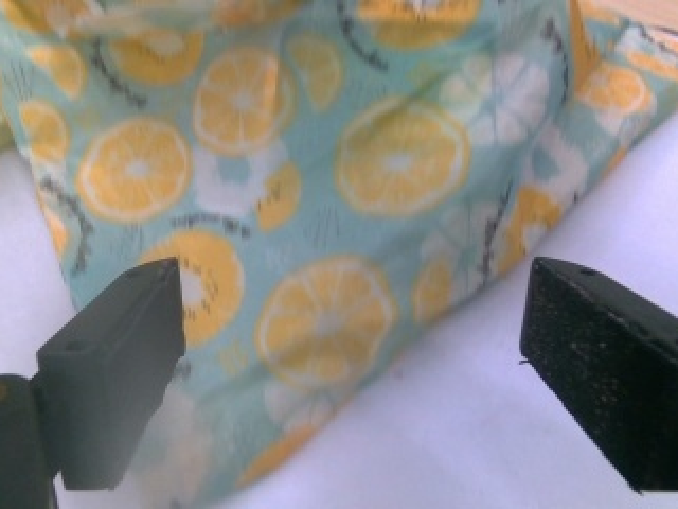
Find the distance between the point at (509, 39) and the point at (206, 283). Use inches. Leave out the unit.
6
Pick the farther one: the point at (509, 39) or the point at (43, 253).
point at (43, 253)
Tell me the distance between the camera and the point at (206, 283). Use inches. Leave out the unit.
7
